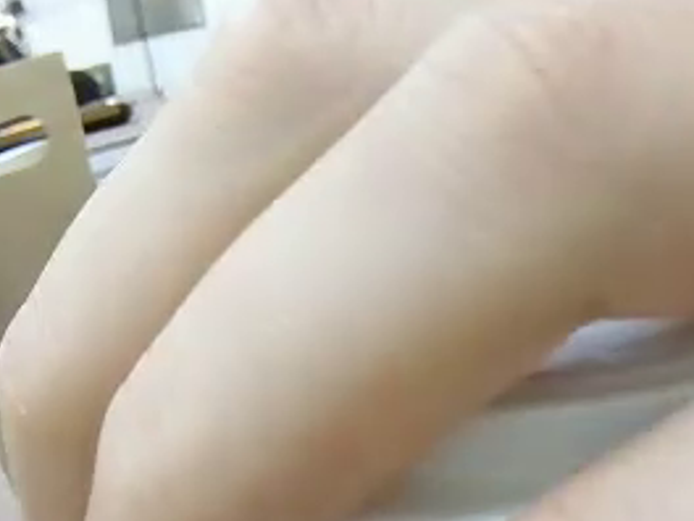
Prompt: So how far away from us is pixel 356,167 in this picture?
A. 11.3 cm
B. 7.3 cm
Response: B. 7.3 cm

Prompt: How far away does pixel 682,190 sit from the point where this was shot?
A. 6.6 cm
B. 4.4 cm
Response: A. 6.6 cm

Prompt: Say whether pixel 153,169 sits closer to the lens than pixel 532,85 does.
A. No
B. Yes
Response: A. No

